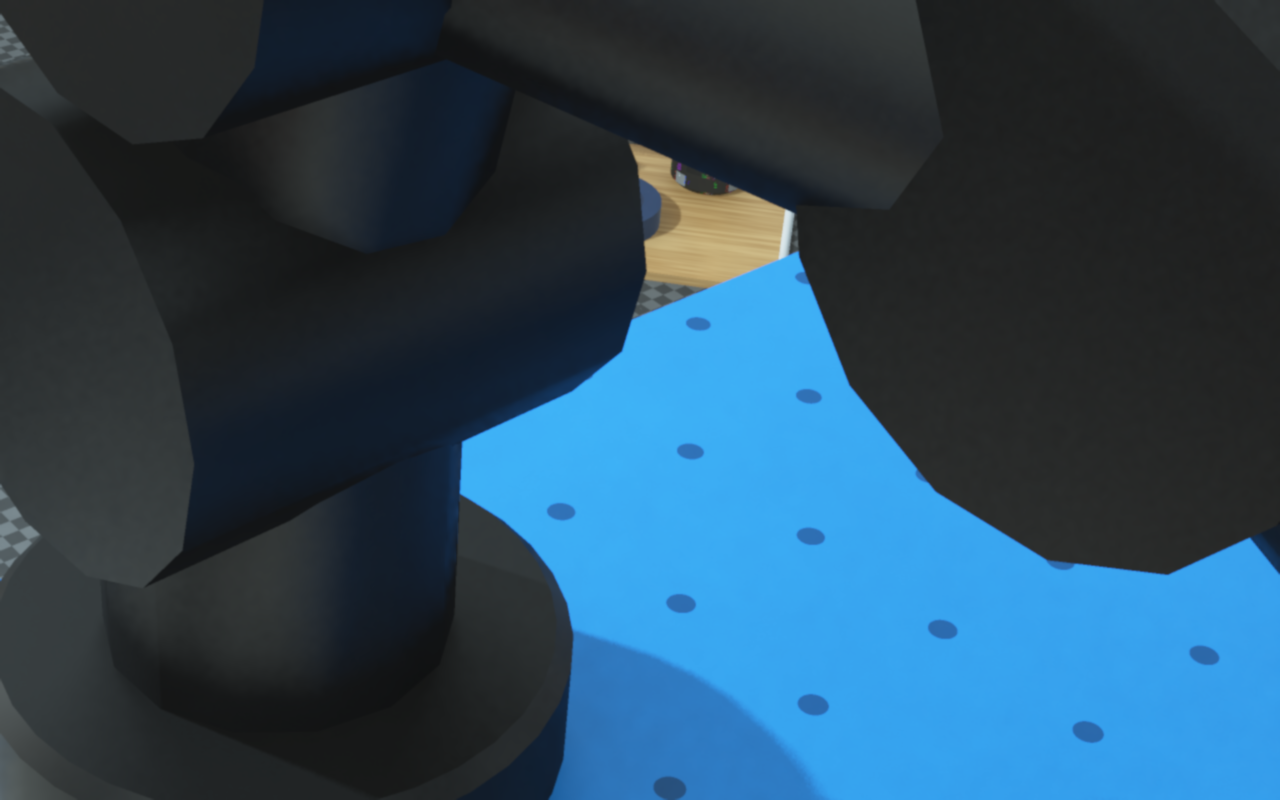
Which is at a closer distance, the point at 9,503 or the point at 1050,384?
the point at 1050,384

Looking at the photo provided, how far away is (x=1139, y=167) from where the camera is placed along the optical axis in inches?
11.94

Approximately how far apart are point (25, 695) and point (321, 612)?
70 millimetres

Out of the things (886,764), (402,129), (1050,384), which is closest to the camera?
(1050,384)

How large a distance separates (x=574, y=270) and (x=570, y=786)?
136 mm

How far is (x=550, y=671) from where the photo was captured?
48.7cm

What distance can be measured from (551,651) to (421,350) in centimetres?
10.6

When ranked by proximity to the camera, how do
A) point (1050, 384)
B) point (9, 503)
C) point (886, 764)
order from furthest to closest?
point (9, 503) → point (886, 764) → point (1050, 384)

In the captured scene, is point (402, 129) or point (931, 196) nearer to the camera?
point (931, 196)

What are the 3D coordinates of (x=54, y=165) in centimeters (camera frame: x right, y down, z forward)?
(-9.9, -4.0, 38.1)

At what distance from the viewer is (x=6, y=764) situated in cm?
46.6

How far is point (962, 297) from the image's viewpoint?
33.5 centimetres

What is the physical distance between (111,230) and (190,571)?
0.093 m

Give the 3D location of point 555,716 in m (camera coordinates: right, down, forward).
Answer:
(-0.018, 0.068, 0.484)

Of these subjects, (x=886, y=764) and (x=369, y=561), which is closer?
(x=369, y=561)

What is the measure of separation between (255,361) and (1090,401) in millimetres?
144

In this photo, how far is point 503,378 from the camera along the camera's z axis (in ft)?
1.426

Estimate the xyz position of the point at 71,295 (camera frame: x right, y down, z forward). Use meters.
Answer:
(-0.099, -0.018, 0.393)

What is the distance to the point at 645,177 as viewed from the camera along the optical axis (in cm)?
230.2

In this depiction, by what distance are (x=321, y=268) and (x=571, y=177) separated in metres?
0.059

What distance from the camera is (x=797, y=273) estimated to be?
27.74 inches

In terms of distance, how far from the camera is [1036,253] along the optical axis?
0.322m

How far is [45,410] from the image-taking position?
0.418 meters
